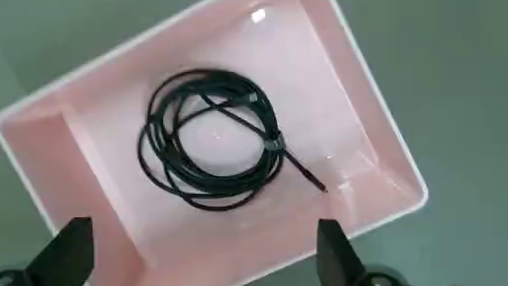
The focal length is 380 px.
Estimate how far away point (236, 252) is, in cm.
40.9
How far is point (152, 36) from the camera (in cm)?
33.0
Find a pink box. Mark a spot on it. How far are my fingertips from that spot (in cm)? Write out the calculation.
Where the fingertips would meet: pixel (207, 224), depth: about 15.6 cm
Pink box: pixel (275, 27), depth: about 41.5 cm
Forward = object depth - fingertip depth = 41.5 - 15.6 = 25.9 cm
Right of the fingertips: about 6.0 cm
Down from the fingertips: about -13.1 cm
Distance = sqrt(forward^2 + right^2 + down^2) = sqrt(25.9^2 + 6.0^2 + (-13.1)^2) = 29.6 cm
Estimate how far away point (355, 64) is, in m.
0.335
